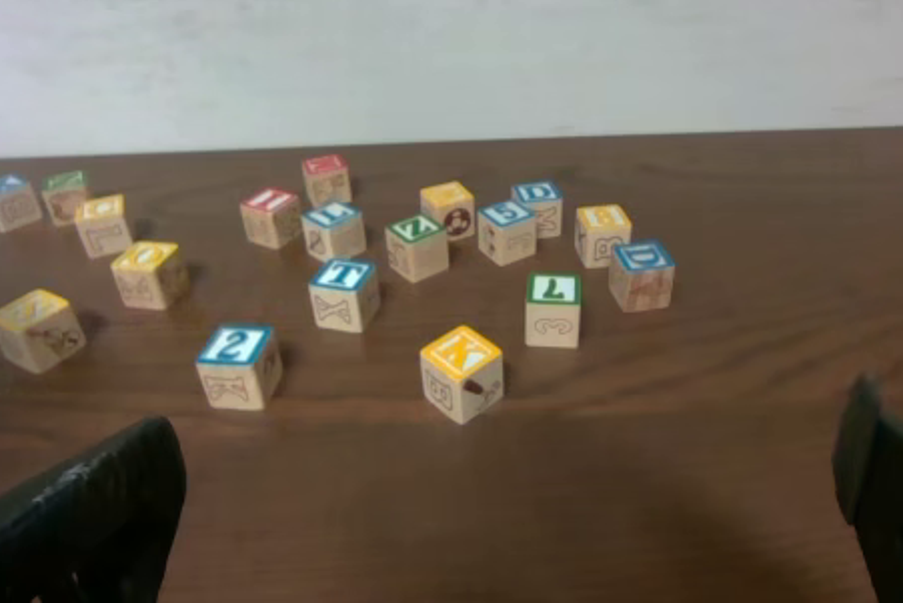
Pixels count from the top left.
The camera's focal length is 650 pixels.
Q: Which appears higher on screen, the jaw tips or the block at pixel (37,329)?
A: the block at pixel (37,329)
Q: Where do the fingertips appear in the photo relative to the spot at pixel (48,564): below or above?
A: above
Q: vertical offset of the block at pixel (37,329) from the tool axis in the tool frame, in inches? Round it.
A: 4 down
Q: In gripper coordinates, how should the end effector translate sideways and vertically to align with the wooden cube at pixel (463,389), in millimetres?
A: 20 to the left and 119 down
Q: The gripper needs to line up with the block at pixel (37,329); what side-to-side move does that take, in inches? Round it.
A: 10 to the left
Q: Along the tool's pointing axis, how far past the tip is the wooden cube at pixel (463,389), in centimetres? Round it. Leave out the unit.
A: 18
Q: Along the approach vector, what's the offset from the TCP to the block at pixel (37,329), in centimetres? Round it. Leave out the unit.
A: 22
